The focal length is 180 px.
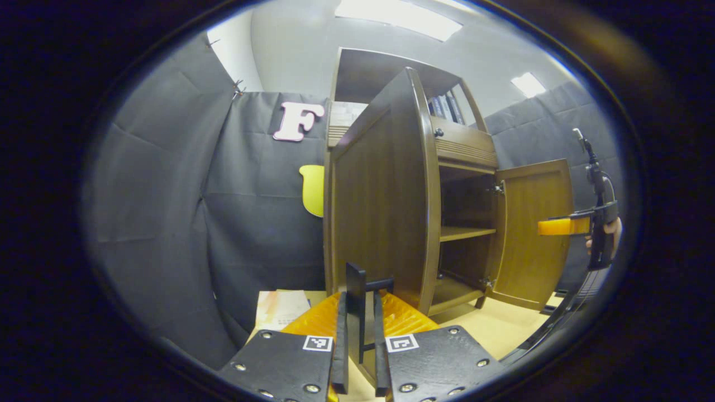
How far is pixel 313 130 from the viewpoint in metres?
0.946

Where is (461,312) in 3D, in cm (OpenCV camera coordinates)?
(42.3, 51.6, 50.7)

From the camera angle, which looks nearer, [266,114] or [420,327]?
[420,327]

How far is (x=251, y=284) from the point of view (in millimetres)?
692

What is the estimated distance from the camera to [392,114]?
0.486 ft

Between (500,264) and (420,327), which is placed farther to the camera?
(500,264)

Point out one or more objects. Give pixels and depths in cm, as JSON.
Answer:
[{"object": "handle", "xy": [357, 301], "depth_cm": 11.0}]

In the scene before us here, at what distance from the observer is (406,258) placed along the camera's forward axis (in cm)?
12.5

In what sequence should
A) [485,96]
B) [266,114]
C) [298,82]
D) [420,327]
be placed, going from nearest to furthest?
[420,327] < [266,114] < [485,96] < [298,82]

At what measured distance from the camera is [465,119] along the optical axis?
628 millimetres

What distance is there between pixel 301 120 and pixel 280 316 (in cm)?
109.1

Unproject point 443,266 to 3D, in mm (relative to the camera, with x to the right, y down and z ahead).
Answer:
(447, 383, 811)

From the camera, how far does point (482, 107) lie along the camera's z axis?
1124 millimetres

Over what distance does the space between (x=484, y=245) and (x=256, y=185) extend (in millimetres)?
1065

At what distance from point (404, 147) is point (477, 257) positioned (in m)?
0.699

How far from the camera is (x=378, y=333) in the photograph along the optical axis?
71 mm

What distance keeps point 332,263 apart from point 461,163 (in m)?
0.474

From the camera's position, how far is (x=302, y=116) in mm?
927
